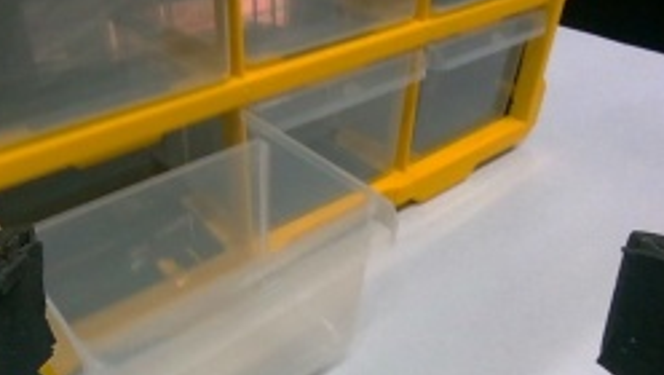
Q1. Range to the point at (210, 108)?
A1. 25.2 cm

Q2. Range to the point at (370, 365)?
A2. 27.8 cm

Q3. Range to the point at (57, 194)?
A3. 22.5 cm

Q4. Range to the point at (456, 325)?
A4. 30.4 cm

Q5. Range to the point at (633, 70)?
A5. 59.5 cm

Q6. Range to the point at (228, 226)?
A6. 26.2 cm

